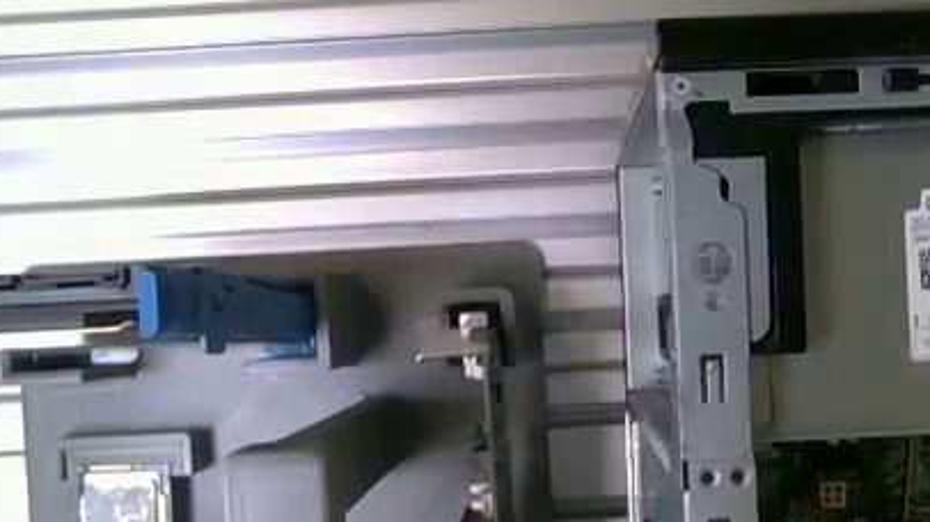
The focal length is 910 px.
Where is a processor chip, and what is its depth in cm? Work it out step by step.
Pixel: (124, 507)
Opposite edges: (81, 512), (170, 512)
Size in the image = 170 − 81 = 89 px
True size ≈ 3.6 cm
Distance = focal length × true size / size in the image = 910 × 3.6 / 89 = 36.8 cm
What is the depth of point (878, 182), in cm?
22.3
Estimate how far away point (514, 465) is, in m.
0.374
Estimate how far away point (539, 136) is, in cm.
37.7
